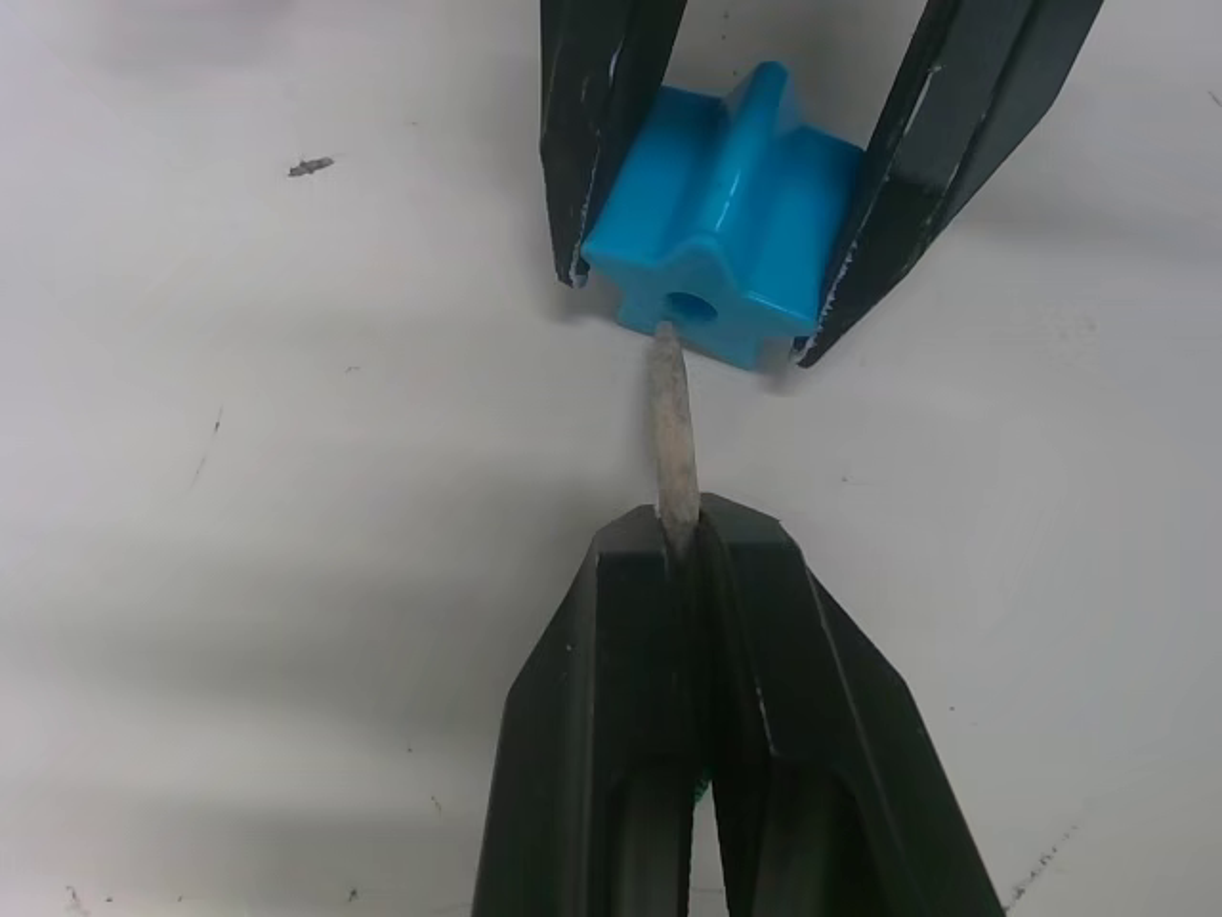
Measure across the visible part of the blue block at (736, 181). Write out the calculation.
Actual size: about 3.8 cm
Opposite edges: (682, 335), (779, 63)
Size in pixels = sqrt((779 - 682)^2 + (335 - 63)^2) = 289 px
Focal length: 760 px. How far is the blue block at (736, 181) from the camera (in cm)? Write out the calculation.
Distance = focal length * actual size / size in pixels = 760 * 3.8 / 289 = 10.0 cm
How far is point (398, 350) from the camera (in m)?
0.117
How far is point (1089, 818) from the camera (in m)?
0.102
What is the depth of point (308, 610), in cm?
10.8
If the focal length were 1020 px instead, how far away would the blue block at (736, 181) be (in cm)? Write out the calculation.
Distance = focal length * actual size / size in pixels = 1020 * 3.8 / 289 = 13.4 cm
